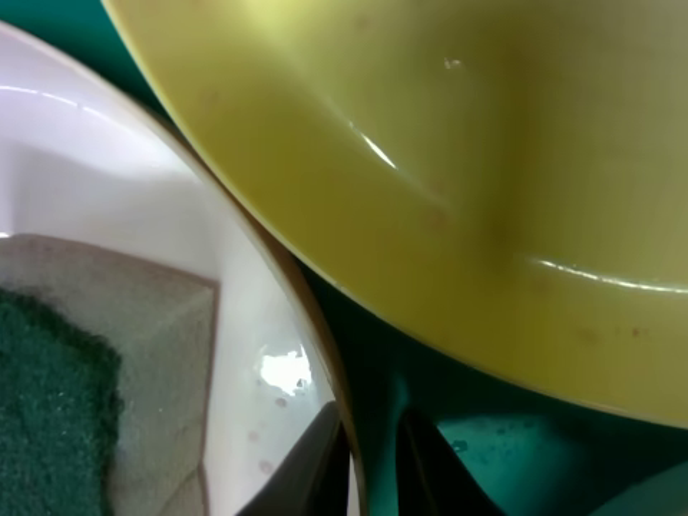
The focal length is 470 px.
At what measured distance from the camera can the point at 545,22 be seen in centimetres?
7.4

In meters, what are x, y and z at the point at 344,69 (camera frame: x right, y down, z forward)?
(0.000, -0.034, 0.084)

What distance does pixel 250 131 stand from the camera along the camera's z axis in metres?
0.08

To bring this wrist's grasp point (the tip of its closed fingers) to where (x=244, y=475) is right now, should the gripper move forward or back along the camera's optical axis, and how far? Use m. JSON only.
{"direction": "forward", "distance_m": 0.022}

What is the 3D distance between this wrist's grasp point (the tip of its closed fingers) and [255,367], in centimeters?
2.9

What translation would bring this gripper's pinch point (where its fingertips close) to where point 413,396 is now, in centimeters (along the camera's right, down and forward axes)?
(1.0, -0.4, 0.7)

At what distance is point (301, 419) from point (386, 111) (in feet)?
0.23

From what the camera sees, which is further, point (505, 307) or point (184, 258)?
point (184, 258)

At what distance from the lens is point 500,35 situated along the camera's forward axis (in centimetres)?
7.6

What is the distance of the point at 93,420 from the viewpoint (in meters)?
0.08

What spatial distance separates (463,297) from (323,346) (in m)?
0.03

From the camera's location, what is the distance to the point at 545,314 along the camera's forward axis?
77 mm

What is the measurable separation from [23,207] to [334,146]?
0.08 meters

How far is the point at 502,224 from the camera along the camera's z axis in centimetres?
8.3

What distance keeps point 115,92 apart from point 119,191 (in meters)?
0.02

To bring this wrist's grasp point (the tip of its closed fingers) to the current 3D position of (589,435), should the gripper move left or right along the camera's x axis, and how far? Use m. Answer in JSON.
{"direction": "right", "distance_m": 0.046}

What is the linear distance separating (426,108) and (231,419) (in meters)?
0.08

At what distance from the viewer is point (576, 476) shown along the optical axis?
0.320 ft

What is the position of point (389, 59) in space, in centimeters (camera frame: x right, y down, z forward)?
(0.8, -3.5, 8.2)

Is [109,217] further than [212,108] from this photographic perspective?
Yes

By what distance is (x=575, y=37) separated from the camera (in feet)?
0.24

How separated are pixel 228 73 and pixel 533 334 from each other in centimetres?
6.8

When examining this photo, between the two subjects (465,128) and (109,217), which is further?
(109,217)

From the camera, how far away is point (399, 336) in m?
0.10

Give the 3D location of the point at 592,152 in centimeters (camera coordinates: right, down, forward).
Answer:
(4.2, -1.8, 7.6)
